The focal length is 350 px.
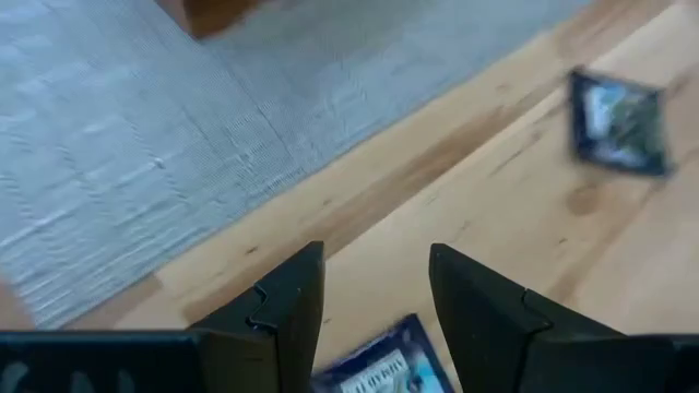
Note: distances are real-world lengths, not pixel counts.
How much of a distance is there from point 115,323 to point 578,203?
9.94 inches

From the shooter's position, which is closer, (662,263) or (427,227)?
(427,227)

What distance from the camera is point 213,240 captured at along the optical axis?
0.538 ft

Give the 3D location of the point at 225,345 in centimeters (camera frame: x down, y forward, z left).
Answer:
(1.5, 3.7, 1.3)

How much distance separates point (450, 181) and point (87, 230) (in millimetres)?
178

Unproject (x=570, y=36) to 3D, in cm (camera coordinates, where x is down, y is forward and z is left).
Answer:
(-11.3, 24.2, -15.1)

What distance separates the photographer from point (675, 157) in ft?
0.789

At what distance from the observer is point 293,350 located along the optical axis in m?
0.068

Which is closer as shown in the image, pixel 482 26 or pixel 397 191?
pixel 397 191

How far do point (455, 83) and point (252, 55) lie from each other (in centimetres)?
11.8

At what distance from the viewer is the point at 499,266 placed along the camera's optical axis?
0.636ft

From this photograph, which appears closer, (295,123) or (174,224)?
(174,224)

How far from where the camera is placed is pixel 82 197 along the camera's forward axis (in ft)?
0.510

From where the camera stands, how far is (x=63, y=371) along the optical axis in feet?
0.114

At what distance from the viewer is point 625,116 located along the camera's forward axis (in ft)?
0.767

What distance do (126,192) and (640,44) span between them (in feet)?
1.136

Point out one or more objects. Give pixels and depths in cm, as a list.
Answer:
- dark sachet [382,366]: 16.6 cm

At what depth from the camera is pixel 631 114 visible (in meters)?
0.236
